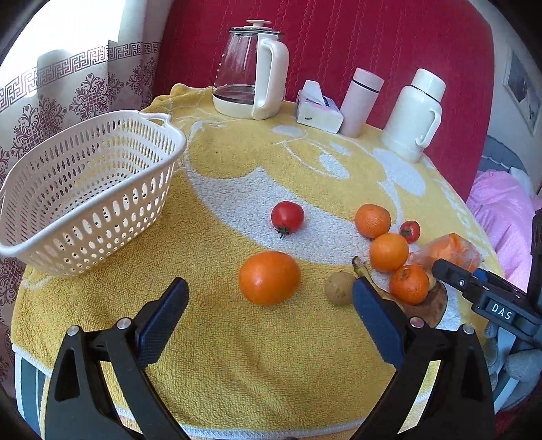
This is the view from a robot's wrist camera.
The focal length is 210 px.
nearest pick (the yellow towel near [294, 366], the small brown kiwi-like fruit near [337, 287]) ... the yellow towel
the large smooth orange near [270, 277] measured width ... 4.2 centimeters
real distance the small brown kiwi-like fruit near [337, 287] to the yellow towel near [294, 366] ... 6.3 centimeters
